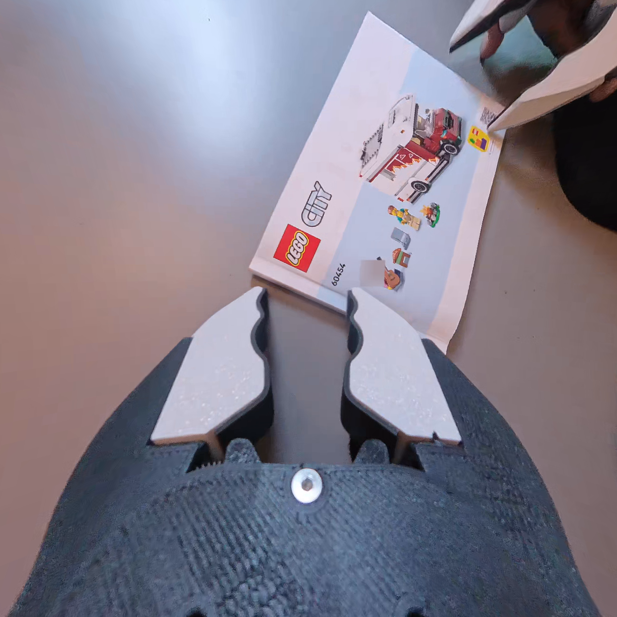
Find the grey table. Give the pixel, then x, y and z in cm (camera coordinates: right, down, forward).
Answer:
(133,167), at (-9.6, -7.7, 14.2)

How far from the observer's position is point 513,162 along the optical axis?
201mm

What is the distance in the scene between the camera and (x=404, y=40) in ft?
0.642

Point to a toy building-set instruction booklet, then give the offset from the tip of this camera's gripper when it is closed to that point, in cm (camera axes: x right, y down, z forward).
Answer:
[384, 200], offset (5.1, -6.3, 2.8)

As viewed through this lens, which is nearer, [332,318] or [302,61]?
[332,318]

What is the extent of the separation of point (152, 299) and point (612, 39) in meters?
0.295

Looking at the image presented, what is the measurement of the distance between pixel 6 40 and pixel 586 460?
42.8 cm

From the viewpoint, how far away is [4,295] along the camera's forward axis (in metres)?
0.121

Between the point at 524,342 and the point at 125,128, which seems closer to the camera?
the point at 125,128

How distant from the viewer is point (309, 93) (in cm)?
17.2

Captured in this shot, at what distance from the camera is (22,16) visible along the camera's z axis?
0.140m

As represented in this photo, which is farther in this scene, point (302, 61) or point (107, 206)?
point (302, 61)

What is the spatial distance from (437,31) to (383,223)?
17.4cm

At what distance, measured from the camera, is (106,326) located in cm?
12.8

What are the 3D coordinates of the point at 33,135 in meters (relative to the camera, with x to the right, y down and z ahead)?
(-0.141, -0.089, 0.133)

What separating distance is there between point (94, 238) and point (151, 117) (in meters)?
0.077

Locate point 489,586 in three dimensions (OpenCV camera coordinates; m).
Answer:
(0.027, 0.042, 0.039)

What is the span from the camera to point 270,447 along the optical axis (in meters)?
0.136

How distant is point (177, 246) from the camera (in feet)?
0.462
